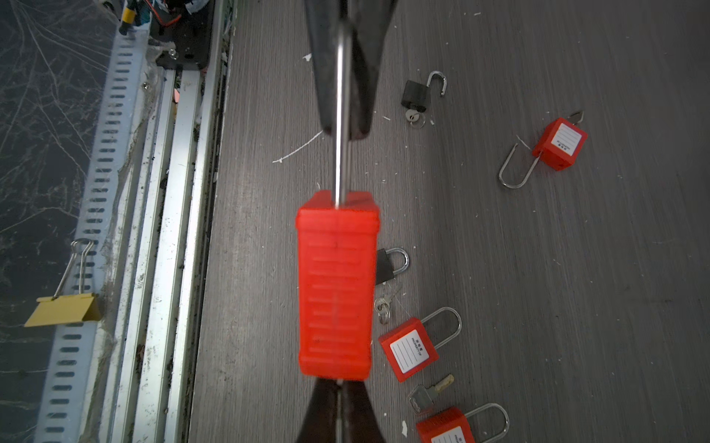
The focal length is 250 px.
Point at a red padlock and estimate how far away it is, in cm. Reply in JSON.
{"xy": [408, 346], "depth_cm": 24.3}
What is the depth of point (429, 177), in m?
0.300
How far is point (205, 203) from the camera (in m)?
0.288
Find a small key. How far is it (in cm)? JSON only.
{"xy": [422, 395], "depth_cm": 25.2}
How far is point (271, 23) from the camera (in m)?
0.336
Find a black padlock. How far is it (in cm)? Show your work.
Position in the image: (415, 97)
Edge pixels: (403, 92), (430, 101)
Size in pixels = √((430 - 403)² + (101 - 92)²) = 28 px
Real size ≈ 3.4 cm
Depth = focal length · real size / size in pixels = 250 · 3.4 / 28 = 30.4 cm
